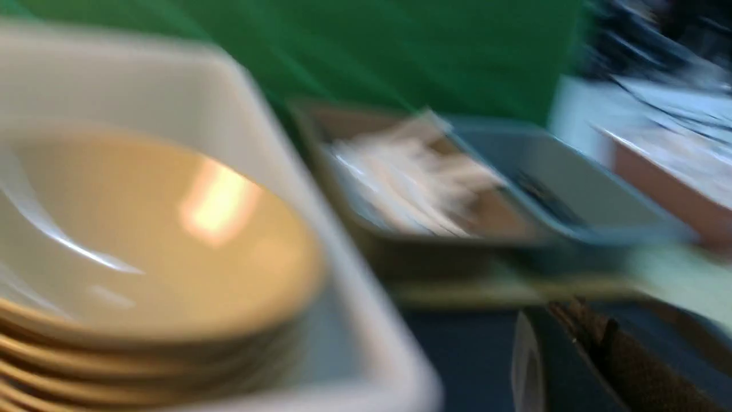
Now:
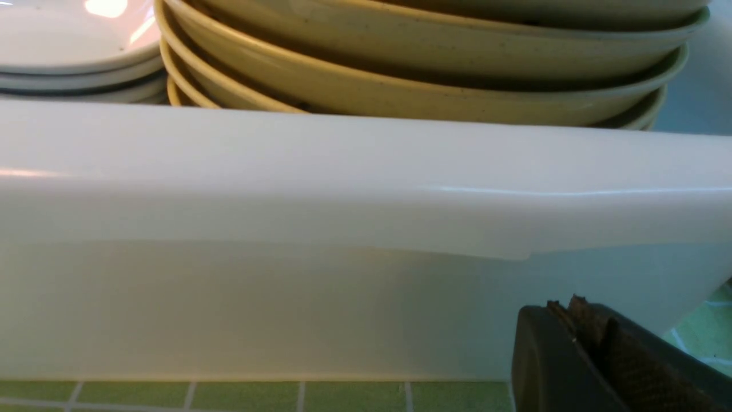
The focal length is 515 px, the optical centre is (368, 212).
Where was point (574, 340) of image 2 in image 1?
on the gripper
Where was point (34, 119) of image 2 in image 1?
out of view
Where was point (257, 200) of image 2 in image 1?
out of view
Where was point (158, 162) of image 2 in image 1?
out of view
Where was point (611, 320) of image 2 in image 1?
on the gripper
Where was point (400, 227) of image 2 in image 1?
out of view
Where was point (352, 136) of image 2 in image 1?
out of view
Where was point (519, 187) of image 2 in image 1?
out of view
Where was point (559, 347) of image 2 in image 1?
on the gripper
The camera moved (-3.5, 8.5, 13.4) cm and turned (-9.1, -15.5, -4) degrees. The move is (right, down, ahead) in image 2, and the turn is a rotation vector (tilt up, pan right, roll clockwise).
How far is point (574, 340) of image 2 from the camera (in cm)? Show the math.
In image 1: it moves with the camera, so can't triangulate
Depth by eye ~ 9.7 cm
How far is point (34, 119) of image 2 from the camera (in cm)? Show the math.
In image 1: out of view, so can't triangulate
Depth by eye ~ 13.1 cm
